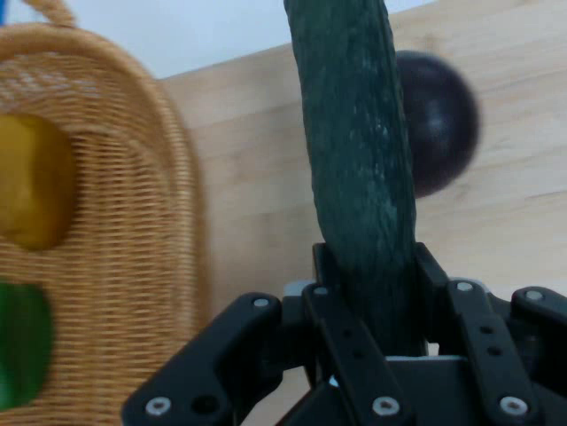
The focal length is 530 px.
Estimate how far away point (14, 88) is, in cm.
39.8
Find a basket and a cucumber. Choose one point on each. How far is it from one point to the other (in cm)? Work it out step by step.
Basket: at (119, 281), depth ≈ 36.4 cm
Cucumber: at (359, 151), depth ≈ 16.6 cm
Difference in the image plane ≈ 15.0 cm
Depth difference = 36.4 - 16.6 = 19.8 cm
Total distance = √(difference in the image plane² + depth difference²) = √(15.0² + 19.8²) = 24.8 cm
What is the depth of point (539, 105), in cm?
32.7
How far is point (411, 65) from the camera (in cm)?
29.0
